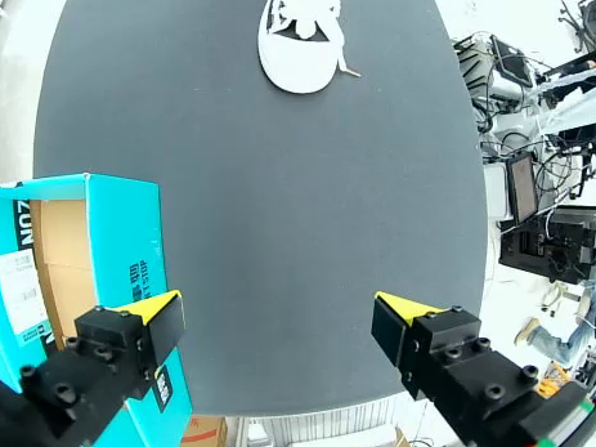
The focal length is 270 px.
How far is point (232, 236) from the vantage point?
1.019ft

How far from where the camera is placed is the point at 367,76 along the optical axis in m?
0.308

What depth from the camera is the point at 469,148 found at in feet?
1.086

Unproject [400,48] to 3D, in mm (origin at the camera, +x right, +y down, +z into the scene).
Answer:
(152, -243, 308)

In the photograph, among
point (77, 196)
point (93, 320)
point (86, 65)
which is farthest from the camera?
point (86, 65)

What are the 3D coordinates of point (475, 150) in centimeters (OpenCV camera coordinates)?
(26.7, -10.2, 33.2)

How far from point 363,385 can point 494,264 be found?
1347 mm

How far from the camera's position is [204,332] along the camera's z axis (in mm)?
319

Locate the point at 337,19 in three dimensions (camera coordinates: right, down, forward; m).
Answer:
(0.061, -0.278, 0.296)

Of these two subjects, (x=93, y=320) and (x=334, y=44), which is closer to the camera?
(x=93, y=320)

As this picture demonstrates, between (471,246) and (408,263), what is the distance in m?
0.114

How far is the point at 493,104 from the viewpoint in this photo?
0.963 meters

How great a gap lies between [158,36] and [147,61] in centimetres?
4.2

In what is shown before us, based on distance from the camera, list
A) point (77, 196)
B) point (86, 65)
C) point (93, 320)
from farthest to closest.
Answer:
point (86, 65) → point (77, 196) → point (93, 320)

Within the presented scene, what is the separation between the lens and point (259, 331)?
325 millimetres

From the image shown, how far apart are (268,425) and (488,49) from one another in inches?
81.31

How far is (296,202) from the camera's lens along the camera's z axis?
0.314 metres

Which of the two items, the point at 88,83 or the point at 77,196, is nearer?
the point at 77,196

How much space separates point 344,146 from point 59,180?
0.984 ft

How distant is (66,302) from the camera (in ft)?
0.965

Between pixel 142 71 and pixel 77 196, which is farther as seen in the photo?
pixel 142 71

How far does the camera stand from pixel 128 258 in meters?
0.214

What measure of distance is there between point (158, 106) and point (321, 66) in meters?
0.205
